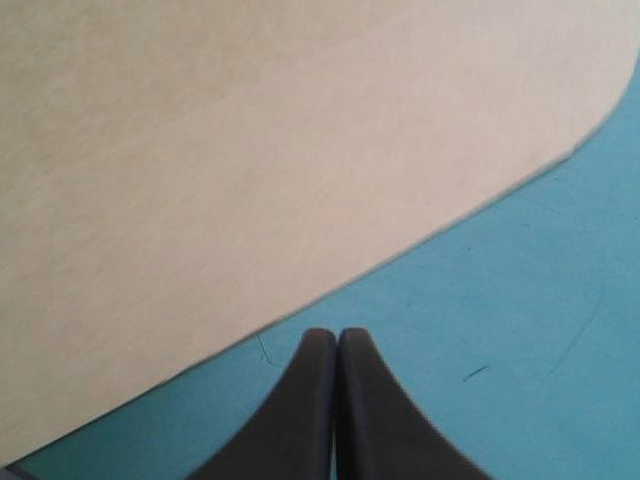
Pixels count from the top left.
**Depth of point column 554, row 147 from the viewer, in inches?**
10 in

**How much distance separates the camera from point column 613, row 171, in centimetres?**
26 cm

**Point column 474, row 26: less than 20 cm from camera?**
No

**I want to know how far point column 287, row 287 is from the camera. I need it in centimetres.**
23 cm

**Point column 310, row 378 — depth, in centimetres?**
10 cm

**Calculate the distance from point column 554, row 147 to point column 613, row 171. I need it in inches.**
1 in

